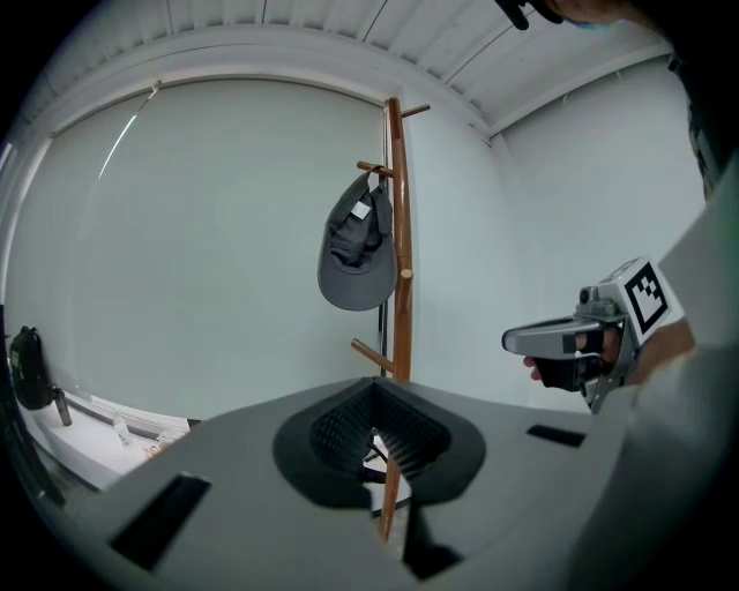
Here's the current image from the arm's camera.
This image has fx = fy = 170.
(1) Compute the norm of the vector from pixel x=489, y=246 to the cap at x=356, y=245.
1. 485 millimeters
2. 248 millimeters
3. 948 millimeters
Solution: 3
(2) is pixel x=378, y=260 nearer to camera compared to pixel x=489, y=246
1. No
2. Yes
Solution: 2
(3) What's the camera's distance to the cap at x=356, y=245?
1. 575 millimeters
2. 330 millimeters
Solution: 2
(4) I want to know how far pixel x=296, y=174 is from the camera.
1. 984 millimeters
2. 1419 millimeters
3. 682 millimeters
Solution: 3
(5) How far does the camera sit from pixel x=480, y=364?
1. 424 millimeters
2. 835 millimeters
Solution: 2
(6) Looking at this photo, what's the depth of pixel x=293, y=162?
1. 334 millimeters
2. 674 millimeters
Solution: 2
